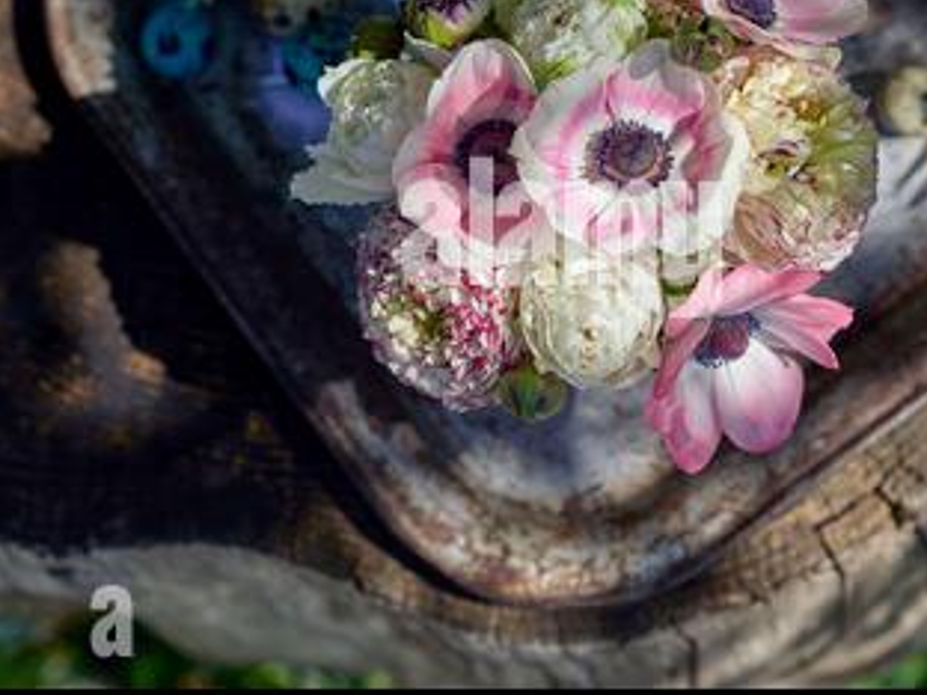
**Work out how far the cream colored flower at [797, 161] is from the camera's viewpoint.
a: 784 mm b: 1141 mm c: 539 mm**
a

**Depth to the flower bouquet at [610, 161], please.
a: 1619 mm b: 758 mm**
b

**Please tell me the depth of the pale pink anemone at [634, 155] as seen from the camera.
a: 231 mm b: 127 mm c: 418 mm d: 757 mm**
d

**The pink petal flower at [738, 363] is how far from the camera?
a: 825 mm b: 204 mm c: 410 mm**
a

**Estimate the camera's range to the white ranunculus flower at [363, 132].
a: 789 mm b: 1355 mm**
a

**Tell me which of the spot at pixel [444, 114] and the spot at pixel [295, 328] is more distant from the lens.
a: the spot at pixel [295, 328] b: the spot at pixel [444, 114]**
a

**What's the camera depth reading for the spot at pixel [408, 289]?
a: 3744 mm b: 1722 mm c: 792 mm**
c

